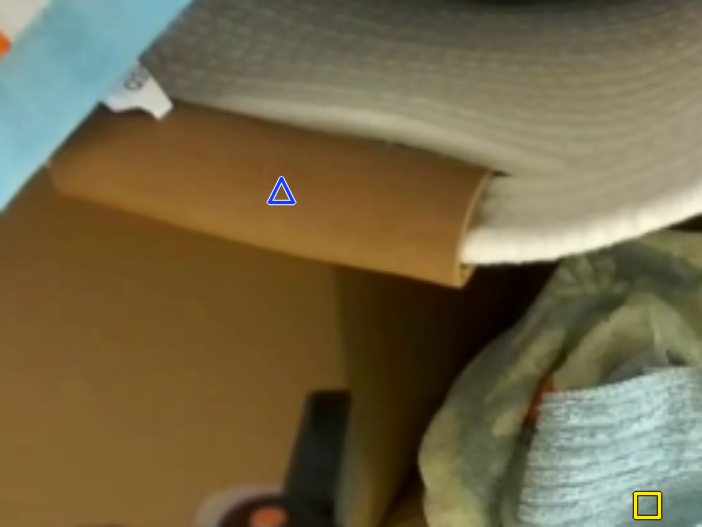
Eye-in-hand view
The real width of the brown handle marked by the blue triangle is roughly three centimetres.
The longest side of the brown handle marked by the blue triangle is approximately eleven centimetres.
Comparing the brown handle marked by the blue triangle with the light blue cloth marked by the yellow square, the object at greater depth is the light blue cloth.
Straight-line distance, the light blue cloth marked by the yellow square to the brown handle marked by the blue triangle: eighteen centimetres.
